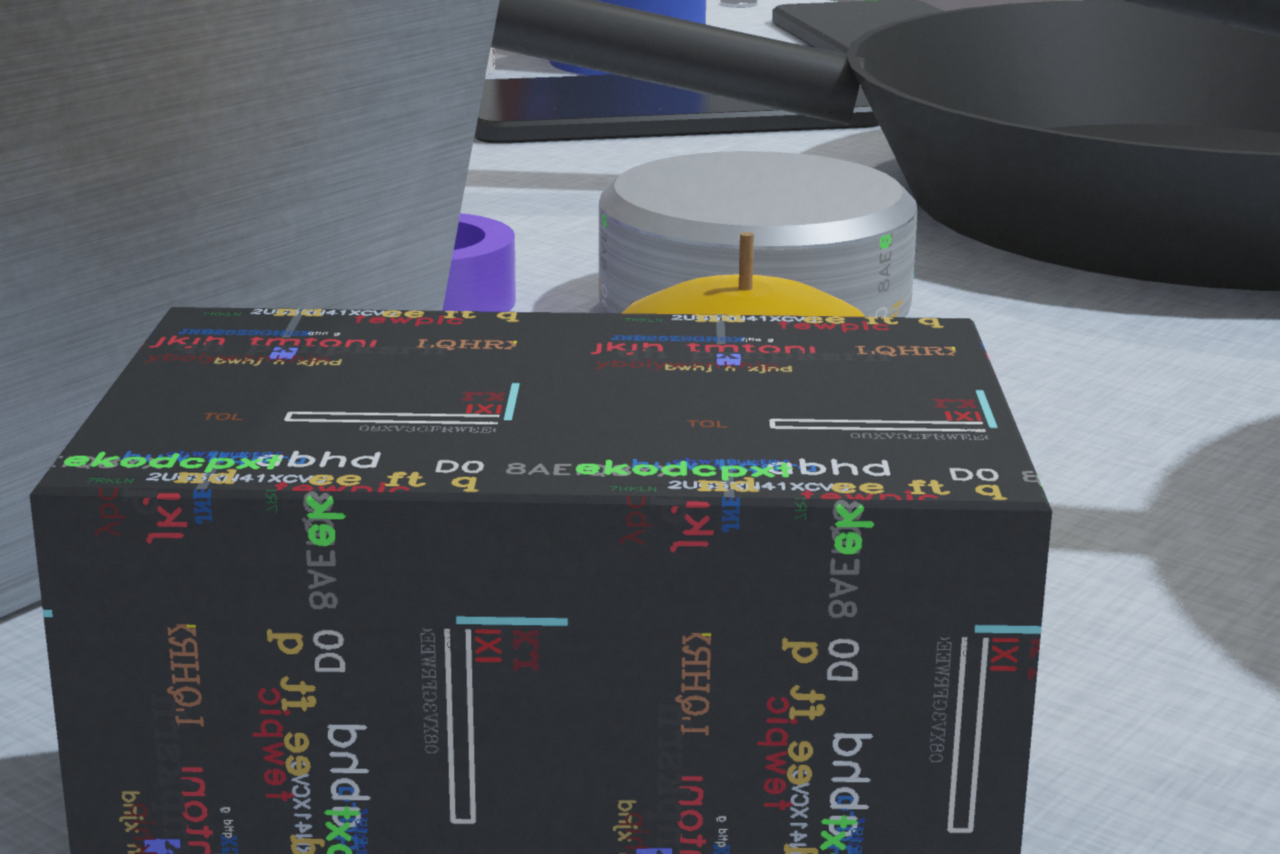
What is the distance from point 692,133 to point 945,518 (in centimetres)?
50.7

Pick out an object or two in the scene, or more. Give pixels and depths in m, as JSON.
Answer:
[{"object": "box", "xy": [545, 587], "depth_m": 0.249}, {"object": "phone", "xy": [627, 111], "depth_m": 0.738}]

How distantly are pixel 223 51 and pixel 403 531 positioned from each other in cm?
13.9

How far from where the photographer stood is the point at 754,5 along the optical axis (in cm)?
98.9

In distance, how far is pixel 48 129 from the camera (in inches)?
12.93

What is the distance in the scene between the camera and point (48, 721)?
0.34 meters

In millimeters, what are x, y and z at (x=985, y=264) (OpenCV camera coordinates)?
(102, -48, 592)

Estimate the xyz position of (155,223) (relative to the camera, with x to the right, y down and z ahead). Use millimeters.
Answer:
(-86, -36, 359)

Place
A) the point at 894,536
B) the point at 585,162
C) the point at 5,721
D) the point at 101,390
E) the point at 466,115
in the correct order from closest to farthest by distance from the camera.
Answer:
the point at 894,536
the point at 5,721
the point at 101,390
the point at 466,115
the point at 585,162

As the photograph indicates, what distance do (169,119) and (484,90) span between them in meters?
0.43

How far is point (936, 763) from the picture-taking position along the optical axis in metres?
0.26

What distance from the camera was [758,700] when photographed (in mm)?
254

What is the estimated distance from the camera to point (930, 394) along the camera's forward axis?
0.28 m

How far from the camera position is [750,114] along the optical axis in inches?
29.12

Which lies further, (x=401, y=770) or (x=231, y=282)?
(x=231, y=282)

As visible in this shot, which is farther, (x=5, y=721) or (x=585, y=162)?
(x=585, y=162)

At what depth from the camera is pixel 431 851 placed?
0.26m

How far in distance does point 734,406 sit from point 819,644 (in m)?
0.04
